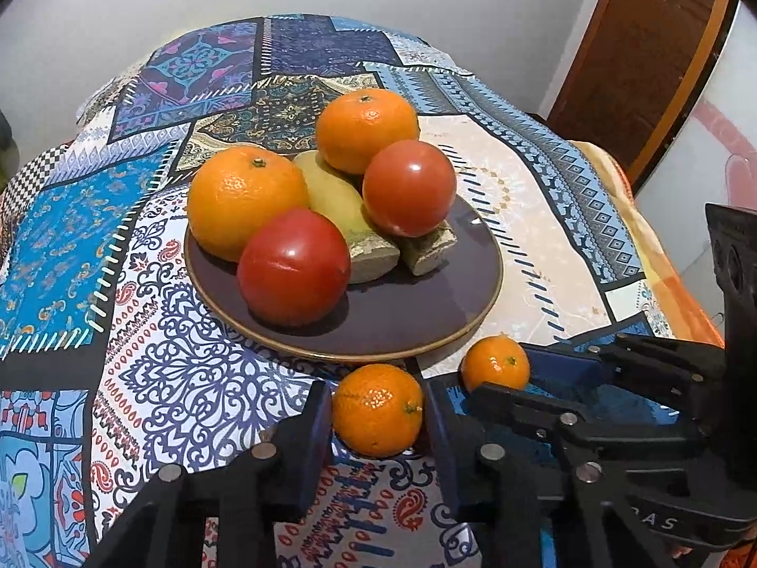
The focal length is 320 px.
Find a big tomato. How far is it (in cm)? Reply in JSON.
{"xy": [293, 271], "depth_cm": 11.6}
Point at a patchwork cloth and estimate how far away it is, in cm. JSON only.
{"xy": [115, 388], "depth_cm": 11.8}
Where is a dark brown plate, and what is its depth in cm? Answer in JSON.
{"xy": [401, 314], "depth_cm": 16.6}
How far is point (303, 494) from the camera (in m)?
0.068
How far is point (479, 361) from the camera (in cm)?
14.5
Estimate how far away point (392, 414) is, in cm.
11.1
